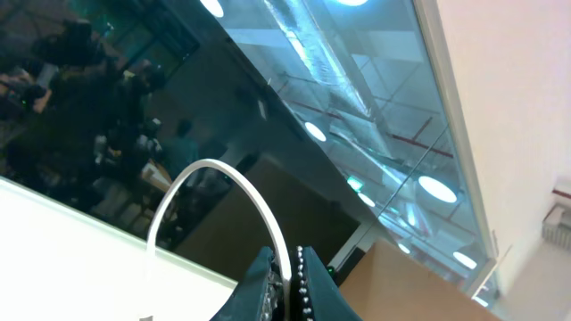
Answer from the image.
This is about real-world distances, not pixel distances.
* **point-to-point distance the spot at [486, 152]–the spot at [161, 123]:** 1.30 m.
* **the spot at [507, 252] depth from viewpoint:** 2.10 m.
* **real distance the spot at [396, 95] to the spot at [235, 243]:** 1.15 m.
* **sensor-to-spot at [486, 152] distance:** 1.25 m.
